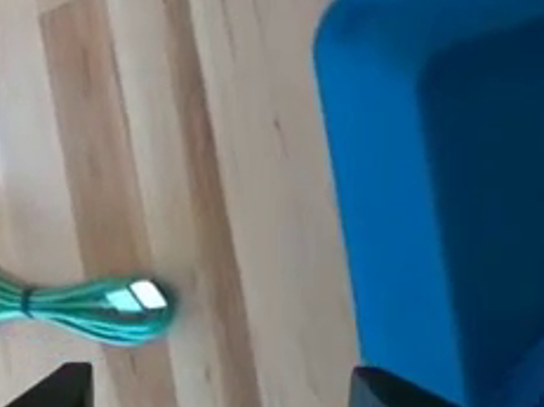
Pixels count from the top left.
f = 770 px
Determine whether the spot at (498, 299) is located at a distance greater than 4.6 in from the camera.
Yep.
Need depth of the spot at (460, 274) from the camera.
11.6 in.
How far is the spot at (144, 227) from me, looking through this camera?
14.2 in.
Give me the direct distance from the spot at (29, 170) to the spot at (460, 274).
8.8 in.
